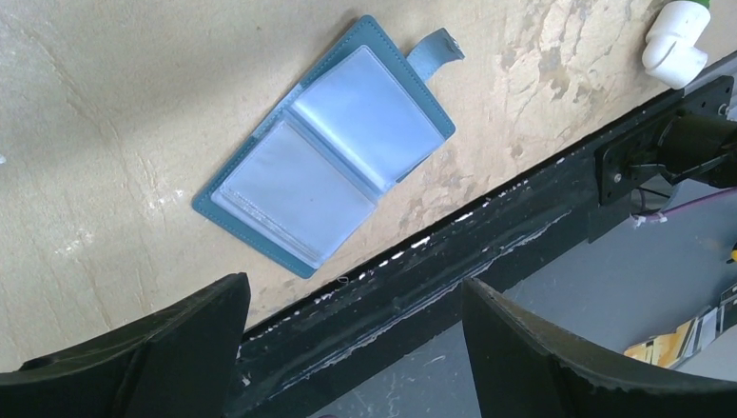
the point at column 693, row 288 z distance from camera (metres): 0.627
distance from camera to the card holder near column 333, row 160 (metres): 0.270
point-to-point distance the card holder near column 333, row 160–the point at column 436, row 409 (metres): 0.325
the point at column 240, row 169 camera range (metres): 0.245
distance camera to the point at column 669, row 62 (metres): 0.344
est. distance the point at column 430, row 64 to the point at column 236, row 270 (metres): 0.193
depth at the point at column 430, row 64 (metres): 0.273
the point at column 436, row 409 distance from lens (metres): 0.447
